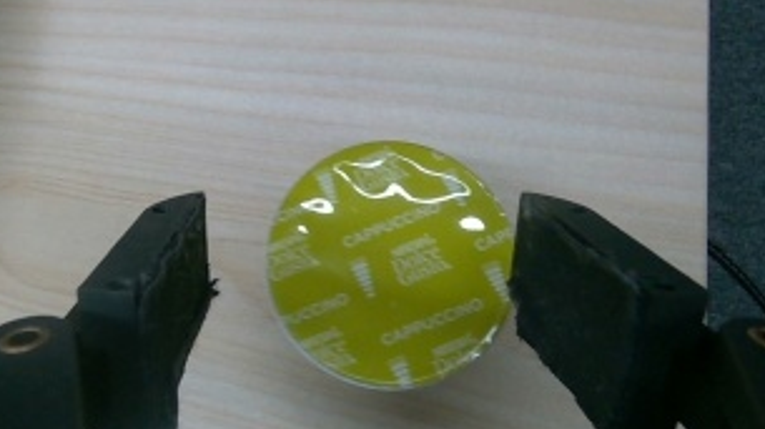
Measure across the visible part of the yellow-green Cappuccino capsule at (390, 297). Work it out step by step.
Actual span ≈ 5.3 cm
Edge pixels: (390, 141), (390, 387)
Span in pixels = 387 - 141 = 246 px
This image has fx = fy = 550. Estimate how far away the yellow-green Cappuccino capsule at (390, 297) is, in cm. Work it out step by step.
Distance from the camera = focal length × actual span / span in pixels = 550 × 5.3 / 246 = 11.8 cm
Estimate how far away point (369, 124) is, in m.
0.16
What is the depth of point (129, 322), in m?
0.06
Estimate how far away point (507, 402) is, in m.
0.14
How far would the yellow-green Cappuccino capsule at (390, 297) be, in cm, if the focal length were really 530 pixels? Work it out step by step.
Distance from the camera = focal length × actual span / span in pixels = 530 × 5.3 / 246 = 11.4 cm
